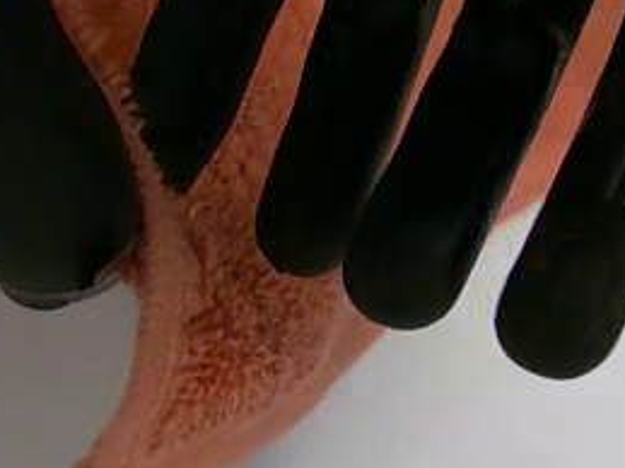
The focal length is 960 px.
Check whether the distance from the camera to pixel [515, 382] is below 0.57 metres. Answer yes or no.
Yes.

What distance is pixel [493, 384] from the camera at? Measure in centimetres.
28.0 centimetres.

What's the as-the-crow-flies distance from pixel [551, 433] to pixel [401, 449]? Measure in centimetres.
6.3 centimetres.

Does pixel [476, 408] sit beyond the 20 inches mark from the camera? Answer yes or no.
No.

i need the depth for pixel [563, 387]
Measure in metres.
0.300 metres.

